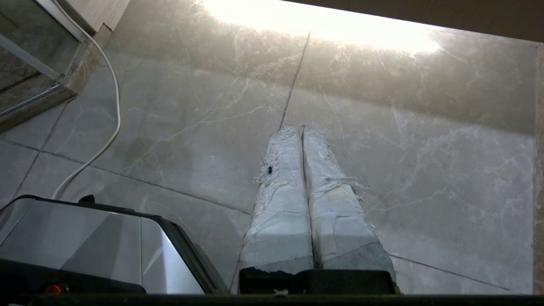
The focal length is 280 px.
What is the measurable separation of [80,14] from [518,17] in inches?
36.83

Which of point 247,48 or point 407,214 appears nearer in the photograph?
point 407,214

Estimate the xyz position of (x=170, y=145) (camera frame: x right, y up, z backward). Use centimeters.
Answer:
(-25.2, 1.9, -69.9)

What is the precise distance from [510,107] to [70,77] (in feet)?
3.633

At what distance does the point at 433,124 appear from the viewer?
65.0 cm

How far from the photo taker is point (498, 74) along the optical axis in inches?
26.57

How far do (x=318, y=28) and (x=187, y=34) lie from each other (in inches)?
14.61

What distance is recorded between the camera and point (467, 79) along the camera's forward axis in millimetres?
678

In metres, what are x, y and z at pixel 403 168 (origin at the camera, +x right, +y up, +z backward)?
(0.294, -0.035, -0.625)

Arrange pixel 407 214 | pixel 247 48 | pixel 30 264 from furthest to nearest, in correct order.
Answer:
pixel 247 48 > pixel 407 214 > pixel 30 264

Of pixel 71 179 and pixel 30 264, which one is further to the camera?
pixel 71 179

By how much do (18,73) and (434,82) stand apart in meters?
1.124

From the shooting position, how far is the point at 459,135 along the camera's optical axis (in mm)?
637

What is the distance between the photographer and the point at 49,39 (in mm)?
828

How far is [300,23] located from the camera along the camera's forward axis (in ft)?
2.544

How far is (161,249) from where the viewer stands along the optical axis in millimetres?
386

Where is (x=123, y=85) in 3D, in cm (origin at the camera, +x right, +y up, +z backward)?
(-40.8, 18.6, -77.0)

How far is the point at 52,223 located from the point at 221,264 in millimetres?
315

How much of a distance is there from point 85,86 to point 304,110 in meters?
0.608

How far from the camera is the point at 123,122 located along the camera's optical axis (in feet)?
2.404

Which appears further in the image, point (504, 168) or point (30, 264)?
point (504, 168)

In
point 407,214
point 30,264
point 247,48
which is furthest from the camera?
point 247,48

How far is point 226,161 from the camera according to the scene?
0.672 m
